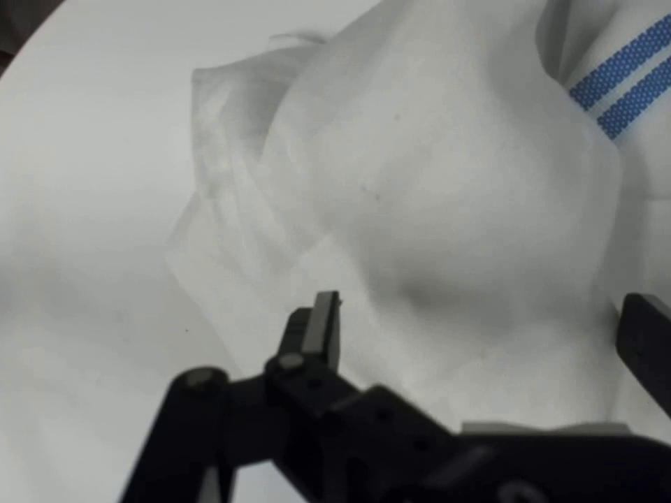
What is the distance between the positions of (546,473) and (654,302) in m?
0.086

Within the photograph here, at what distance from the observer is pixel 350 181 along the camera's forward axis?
0.150 meters

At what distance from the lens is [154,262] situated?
0.328m

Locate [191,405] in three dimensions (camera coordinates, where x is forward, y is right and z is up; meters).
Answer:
(0.101, -0.027, -0.030)

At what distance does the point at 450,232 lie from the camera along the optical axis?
140mm

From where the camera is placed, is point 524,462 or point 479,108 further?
point 479,108

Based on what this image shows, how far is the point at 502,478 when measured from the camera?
72 mm

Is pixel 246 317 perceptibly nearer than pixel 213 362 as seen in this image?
Yes

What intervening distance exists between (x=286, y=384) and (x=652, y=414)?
13.4 cm

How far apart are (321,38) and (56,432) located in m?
0.365

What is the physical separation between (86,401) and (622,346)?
1.212 feet

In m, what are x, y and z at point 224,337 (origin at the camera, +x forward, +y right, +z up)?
(0.256, -0.054, -0.042)

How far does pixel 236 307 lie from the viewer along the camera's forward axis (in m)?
0.234

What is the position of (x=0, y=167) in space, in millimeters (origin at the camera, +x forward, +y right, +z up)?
(371, -227, 57)

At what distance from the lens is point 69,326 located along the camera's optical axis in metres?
0.380

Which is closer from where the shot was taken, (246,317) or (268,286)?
(268,286)

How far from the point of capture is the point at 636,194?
175mm

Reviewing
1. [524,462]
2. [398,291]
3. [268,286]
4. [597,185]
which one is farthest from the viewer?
[268,286]

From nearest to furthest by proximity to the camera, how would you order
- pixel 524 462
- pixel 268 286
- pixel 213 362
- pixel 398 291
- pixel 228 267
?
pixel 524 462 < pixel 398 291 < pixel 268 286 < pixel 228 267 < pixel 213 362

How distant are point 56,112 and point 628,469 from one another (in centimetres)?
35.7

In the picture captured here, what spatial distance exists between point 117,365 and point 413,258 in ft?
0.942

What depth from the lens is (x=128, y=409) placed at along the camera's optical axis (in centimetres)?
37.3

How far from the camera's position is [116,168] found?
0.323 m
